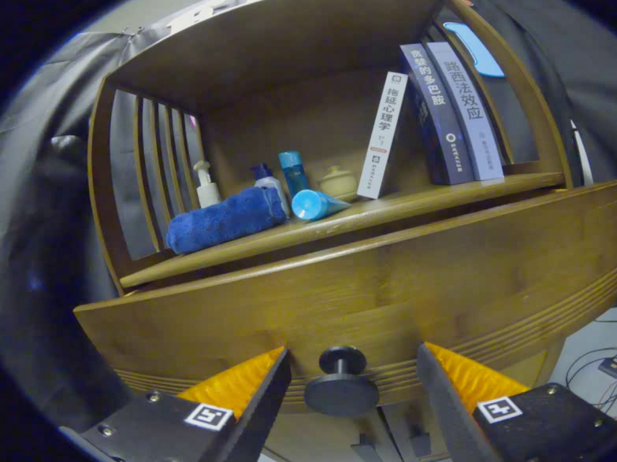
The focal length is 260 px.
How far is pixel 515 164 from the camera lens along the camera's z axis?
0.252m

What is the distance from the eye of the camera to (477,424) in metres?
0.048

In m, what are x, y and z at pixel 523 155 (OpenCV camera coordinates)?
(0.605, -0.279, 0.527)

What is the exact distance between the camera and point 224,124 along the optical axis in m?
0.566

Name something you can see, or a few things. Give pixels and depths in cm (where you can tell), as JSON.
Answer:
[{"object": "small cream jar", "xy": [337, 182], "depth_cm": 44.3}, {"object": "white pump bottle", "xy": [205, 186], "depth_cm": 49.0}, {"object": "dark round knob", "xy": [342, 382]}, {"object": "rolled blue towel", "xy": [227, 219], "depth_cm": 33.2}, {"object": "countertop", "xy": [410, 206], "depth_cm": 19.8}, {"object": "tipped blue tube", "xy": [315, 204], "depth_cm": 24.8}]

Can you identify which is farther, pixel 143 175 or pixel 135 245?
pixel 135 245

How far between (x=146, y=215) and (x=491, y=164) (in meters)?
0.491

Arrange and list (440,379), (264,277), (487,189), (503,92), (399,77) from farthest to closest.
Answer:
(503,92)
(399,77)
(487,189)
(264,277)
(440,379)

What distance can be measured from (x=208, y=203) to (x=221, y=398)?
0.463 metres

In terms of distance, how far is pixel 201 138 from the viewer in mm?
556

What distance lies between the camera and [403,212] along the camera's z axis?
0.648 feet

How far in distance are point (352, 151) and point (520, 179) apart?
1.280ft

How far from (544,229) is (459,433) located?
15.4cm

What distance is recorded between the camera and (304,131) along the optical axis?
0.547 m

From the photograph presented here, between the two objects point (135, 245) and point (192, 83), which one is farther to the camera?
point (135, 245)

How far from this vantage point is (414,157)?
50.9 centimetres

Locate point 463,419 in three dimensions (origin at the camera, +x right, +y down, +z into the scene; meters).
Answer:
(0.051, 0.075, 0.053)

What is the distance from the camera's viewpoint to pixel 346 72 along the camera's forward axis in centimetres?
51.5
